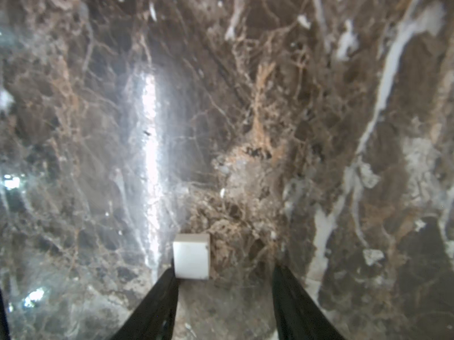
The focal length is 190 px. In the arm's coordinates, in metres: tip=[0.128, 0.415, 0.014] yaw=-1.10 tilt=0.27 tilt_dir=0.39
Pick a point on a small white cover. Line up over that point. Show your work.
Small white cover: pixel (191, 255)
Where the gripper would land: (227, 274)
Error right in the picture ≈ -0.018 m
Error up in the picture ≈ 0.010 m
Picture right, in the arm's axes = (cos(yaw), sin(yaw)) = (cos(-1.10), sin(-1.10)) = (0.454, -0.891)
Picture up, in the arm's axes = (-sin(yaw), cos(yaw)) = (0.891, 0.454)
Move = error right · picture right + error up · picture up = -0.018 · (0.454, -0.891) + 0.010 · (0.891, 0.454) = (0.001, 0.021) m
Goal = tip + move = (0.128, 0.415) + (0.001, 0.021) = (0.129, 0.436) m
Distance to move = √(0.001² + 0.021²) = 0.021 m
Lined up to begin with (within 0.02 m)? 0.021 ≥ 0.02, so no
